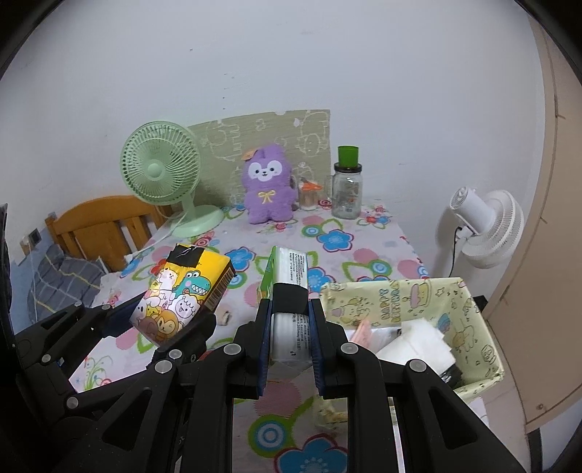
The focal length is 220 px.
(1) Judging from the image, how far is the purple plush toy @ x=269, y=197 from the green fan @ x=160, y=155? Round it. Tell me briefly.
Solution: Close to 29 cm.
(2) Not the length, the width: how wide is the purple plush toy @ x=269, y=197? Round it. Tell me briefly.
Solution: Maybe 12 cm.
(3) Camera-wise, the green fan @ x=160, y=155 or the box @ x=195, y=276, which is closer? Tell me briefly.
Solution: The box is nearer.
(4) Tell me how far into the scene the purple plush toy @ x=269, y=197 sits, measured from the camera. Round it. Tell me briefly.
Solution: Somewhere near 56 cm.
